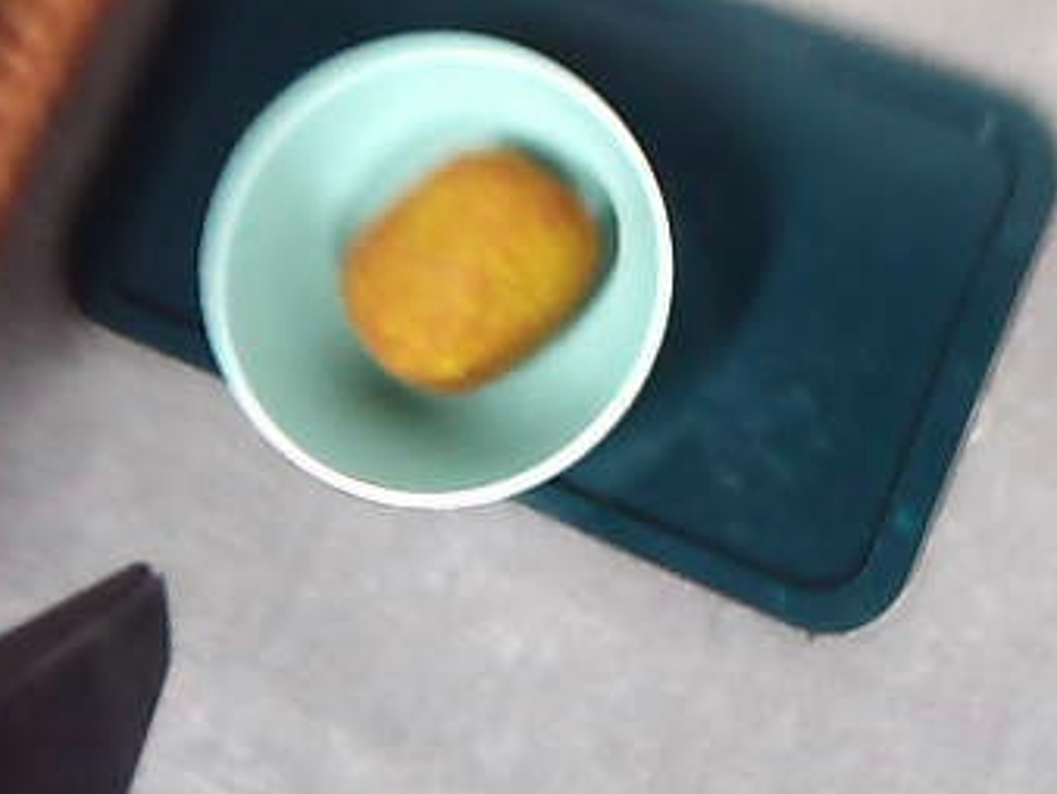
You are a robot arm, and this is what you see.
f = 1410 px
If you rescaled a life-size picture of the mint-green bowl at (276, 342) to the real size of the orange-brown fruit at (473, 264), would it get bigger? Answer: no
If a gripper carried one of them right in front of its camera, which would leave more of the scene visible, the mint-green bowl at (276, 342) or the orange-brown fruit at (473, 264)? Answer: the orange-brown fruit
